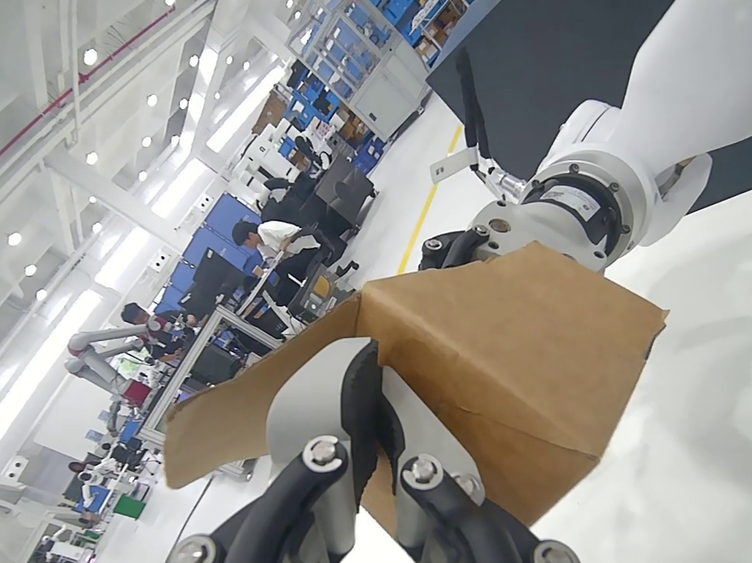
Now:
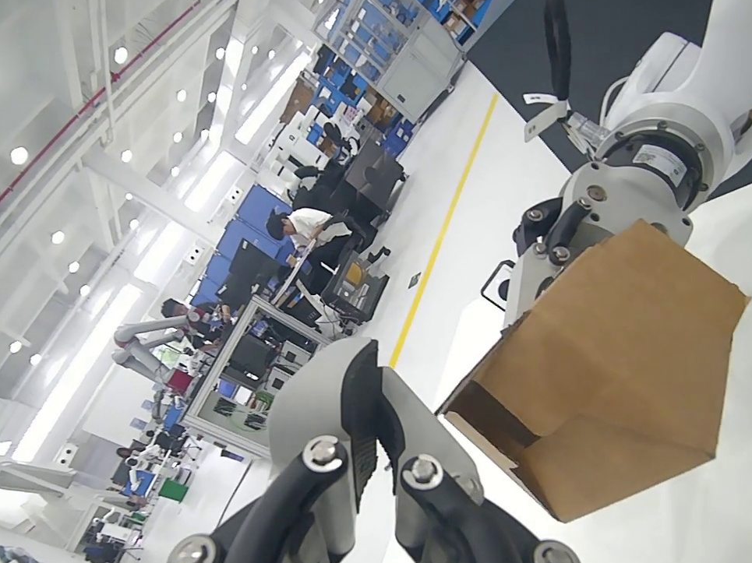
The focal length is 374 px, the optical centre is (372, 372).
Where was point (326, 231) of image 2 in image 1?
[295, 243]
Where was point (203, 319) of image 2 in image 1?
[164, 328]
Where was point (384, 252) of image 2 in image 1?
[353, 266]
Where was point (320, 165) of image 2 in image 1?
[291, 177]
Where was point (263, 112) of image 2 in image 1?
[236, 122]
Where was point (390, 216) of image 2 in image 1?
[360, 230]
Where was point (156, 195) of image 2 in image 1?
[121, 199]
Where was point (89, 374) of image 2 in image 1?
[42, 383]
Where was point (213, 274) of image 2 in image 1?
[178, 282]
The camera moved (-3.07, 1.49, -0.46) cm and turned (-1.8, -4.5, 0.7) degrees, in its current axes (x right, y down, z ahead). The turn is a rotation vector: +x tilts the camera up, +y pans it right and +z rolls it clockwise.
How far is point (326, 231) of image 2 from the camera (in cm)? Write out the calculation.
In image 1: (295, 243)
Lens distortion: small
With the camera's turn undone = (295, 243) rotated by (1.8, 4.5, -0.7) degrees = (323, 232)
Disparity in x = 323 - 326 = -3 px, too small to triangulate
Depth by eye ~ 328.2 cm
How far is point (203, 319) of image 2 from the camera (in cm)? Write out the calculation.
In image 1: (164, 328)
Lens distortion: small
With the camera's turn undone = (164, 328) rotated by (1.8, 4.5, -0.7) degrees = (200, 320)
Disparity in x = 200 - 203 = -3 px, too small to triangulate
Depth by eye ~ 330.7 cm
